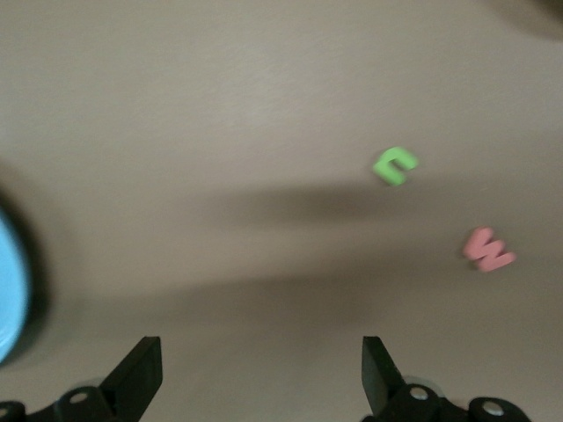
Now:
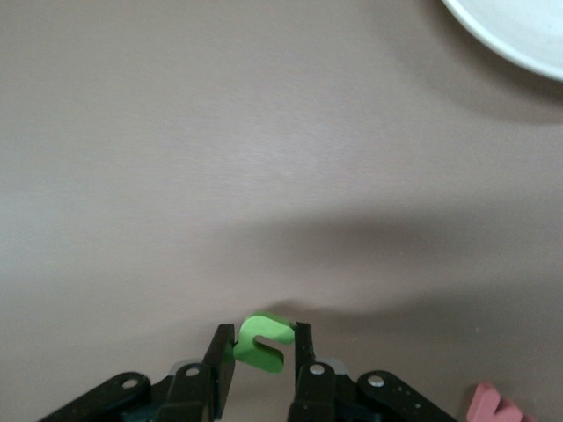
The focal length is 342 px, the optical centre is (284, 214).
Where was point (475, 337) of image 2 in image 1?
[480, 193]
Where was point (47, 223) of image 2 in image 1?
[156, 76]
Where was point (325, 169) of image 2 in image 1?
[394, 54]
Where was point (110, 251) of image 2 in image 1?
[211, 104]
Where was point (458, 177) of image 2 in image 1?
[491, 72]
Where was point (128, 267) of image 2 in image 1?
[225, 120]
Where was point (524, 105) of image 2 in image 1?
[550, 20]
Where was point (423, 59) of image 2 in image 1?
out of view
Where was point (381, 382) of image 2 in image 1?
on the gripper
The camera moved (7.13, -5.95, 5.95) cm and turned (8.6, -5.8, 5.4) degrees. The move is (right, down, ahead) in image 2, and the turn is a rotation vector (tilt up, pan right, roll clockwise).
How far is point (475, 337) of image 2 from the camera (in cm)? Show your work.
Same point in image 1: (480, 193)
Lens distortion: small
With the camera's turn undone = (480, 193) rotated by (-8.6, 5.8, -5.4) degrees = (528, 223)
Parallax in y = 223 - 337 = -114 px
Pixels from centre = 223 - 214 = 9 px
Depth = (focal length * move down - pixels from centre * move ahead) / parallax = (342 * (-5.95) - 9 * 5.95) / (-114) = (-2034.9 - 53.55) / (-114) = -2088.45 / (-114) = 18.3 cm
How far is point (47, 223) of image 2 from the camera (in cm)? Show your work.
Same point in image 1: (156, 76)
Lens distortion: small
With the camera's turn undone = (156, 76) rotated by (-8.6, 5.8, -5.4) degrees = (190, 146)
Parallax in x = 190 - 47 = 143 px
Pixels from centre = 190 - 284 = -94 px
Depth = (focal length * move right - pixels from centre * move ahead) / parallax = (342 * 7.13 - (-94) * 5.95) / 143 = (2438.46 - (-559.3)) / 143 = 2997.76 / 143 = 21.0 cm
